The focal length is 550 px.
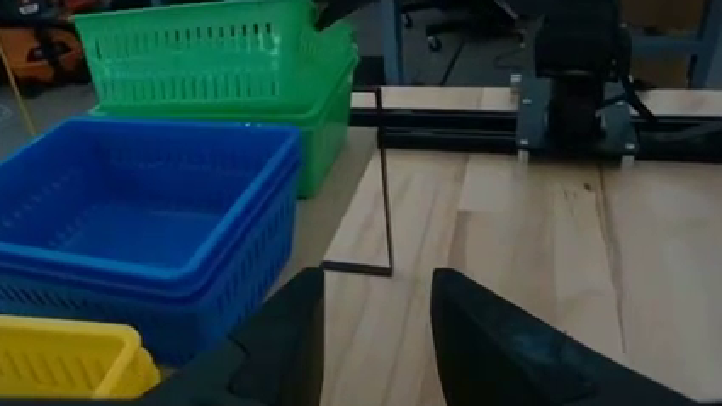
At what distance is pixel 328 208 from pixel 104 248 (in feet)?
0.460

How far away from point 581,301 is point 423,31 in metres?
3.163

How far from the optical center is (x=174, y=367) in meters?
0.238

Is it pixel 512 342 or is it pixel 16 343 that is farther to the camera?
pixel 16 343

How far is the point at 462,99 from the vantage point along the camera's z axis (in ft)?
2.531

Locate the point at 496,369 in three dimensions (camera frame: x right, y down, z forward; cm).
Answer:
(1.9, 2.3, 7.6)

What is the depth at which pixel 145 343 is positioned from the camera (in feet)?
0.737

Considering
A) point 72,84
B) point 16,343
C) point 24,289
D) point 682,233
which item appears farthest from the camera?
point 72,84

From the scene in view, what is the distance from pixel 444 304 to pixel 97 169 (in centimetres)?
27.4

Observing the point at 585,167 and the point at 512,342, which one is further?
the point at 585,167

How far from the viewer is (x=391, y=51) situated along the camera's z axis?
2523 millimetres

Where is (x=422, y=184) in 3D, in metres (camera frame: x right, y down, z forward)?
(0.067, -0.021, 0.617)

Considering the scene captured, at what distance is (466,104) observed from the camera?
755 millimetres

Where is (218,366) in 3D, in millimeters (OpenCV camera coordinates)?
(-17, 20, 66)

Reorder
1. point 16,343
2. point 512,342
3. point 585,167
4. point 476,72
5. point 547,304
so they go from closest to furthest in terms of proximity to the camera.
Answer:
point 512,342
point 16,343
point 547,304
point 585,167
point 476,72

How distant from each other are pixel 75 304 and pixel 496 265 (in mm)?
367

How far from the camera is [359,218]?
0.576m

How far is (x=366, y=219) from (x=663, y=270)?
273 mm

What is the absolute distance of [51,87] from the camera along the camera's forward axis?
11.012ft

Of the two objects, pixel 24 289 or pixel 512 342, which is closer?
pixel 512 342

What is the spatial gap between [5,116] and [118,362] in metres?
3.577

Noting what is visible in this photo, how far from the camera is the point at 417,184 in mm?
618

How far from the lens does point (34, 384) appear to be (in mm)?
183
